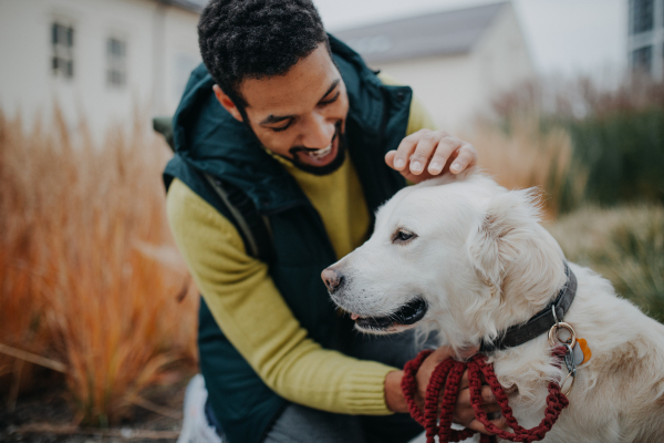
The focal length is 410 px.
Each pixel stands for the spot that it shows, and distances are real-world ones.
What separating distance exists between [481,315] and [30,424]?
8.54 feet

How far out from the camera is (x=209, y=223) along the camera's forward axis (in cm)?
156

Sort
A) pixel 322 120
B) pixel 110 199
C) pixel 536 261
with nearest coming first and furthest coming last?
1. pixel 536 261
2. pixel 322 120
3. pixel 110 199

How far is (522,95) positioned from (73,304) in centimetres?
1155

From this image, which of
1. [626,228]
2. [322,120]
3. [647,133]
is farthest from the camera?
[647,133]

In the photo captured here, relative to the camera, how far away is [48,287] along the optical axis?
257 cm

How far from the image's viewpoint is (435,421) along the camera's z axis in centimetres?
126

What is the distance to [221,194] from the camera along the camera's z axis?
1551mm

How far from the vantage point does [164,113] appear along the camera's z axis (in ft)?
13.3

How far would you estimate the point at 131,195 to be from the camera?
275cm

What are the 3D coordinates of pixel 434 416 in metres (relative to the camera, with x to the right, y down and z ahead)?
(0.32, 0.60, 1.25)

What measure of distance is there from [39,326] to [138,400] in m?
0.81

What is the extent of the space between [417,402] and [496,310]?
1.36 ft

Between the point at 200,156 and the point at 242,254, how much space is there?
413 mm

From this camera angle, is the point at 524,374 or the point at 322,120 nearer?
the point at 524,374

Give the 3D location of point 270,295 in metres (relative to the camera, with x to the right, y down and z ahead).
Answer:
(-0.25, 0.30, 1.67)

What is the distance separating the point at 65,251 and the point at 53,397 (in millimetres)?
955

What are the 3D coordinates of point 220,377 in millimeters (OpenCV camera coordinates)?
(-485, 678, 1770)

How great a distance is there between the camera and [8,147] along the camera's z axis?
277cm

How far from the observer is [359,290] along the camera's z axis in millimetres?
1337

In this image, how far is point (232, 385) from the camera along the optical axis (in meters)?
1.73

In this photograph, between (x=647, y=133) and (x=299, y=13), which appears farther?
(x=647, y=133)

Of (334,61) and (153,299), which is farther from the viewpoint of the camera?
(153,299)
